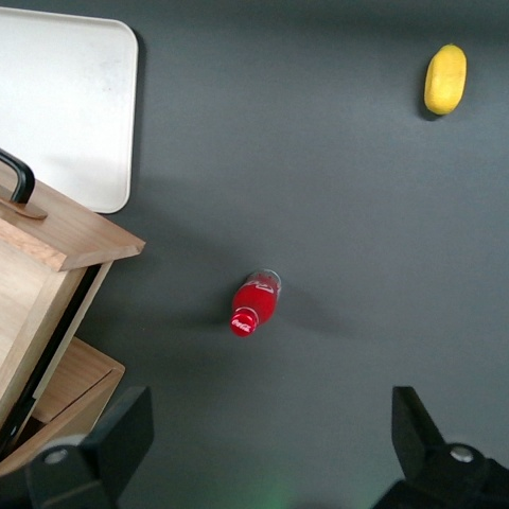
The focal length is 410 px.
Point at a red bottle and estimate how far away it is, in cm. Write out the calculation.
Pixel: (253, 302)
Opposite edges: (239, 290), (271, 315)
Apparent span = √((271 − 239)² + (315 − 290)²) = 41 px
Physical span ≈ 5.2 cm
Depth = focal length × physical span ÷ apparent span = 410 × 5.2 ÷ 41 = 52.0 cm
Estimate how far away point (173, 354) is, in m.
0.65
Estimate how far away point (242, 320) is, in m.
0.44
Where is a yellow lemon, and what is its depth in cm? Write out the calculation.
Pixel: (448, 71)
Opposite edges: (440, 114), (450, 45)
Apparent span = √((450 − 440)² + (114 − 45)²) = 70 px
Physical span ≈ 9.0 cm
Depth = focal length × physical span ÷ apparent span = 410 × 9.0 ÷ 70 = 52.7 cm
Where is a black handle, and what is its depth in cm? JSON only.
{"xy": [20, 195], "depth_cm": 33.2}
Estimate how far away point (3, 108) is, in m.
0.60
